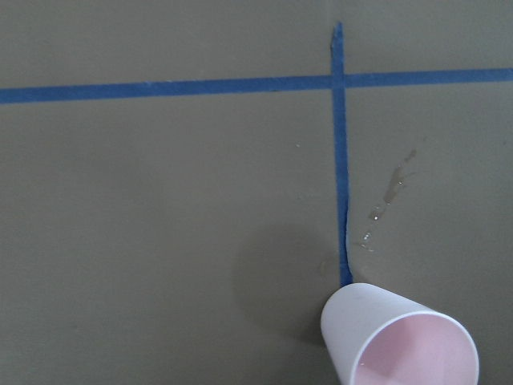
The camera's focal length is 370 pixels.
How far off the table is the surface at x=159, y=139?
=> 0.0 centimetres
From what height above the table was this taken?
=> 26.8 centimetres
